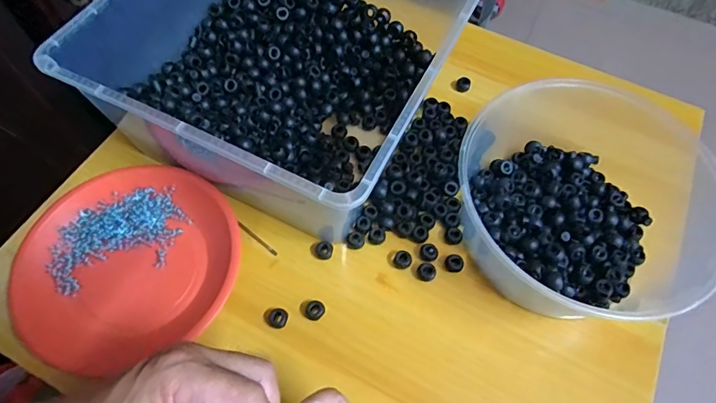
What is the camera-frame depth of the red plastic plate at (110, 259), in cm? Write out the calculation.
Opposite edges: (10, 270), (237, 270)
True span parallel to the image plane ≈ 21.3 cm
Span in the image = 237 − 10 = 227 px
Focal length ≈ 450 px
Depth = focal length × true span ÷ span in the image = 450 × 21.3 ÷ 227 = 42.2 cm
